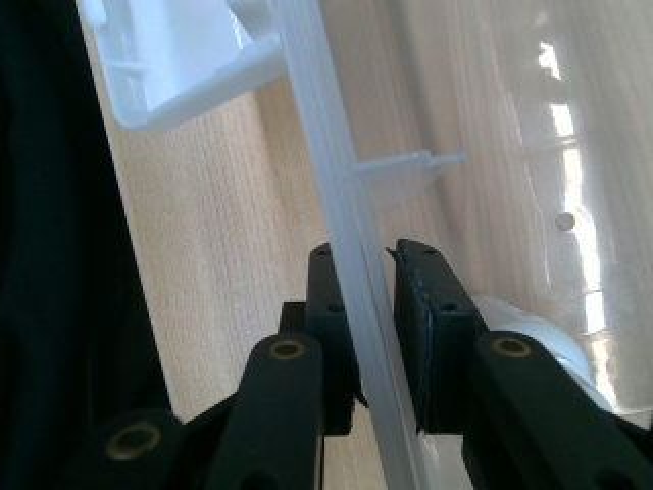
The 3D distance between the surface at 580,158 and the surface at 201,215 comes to 138 millimeters.
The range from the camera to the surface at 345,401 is 78 millimeters.
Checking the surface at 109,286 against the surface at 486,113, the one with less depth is the surface at 486,113.
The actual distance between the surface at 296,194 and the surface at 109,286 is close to 93 millimeters.
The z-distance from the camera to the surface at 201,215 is 166 millimeters.
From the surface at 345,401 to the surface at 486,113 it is 120 millimeters.
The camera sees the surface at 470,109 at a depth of 156 millimeters.
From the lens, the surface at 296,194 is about 163 millimeters away.
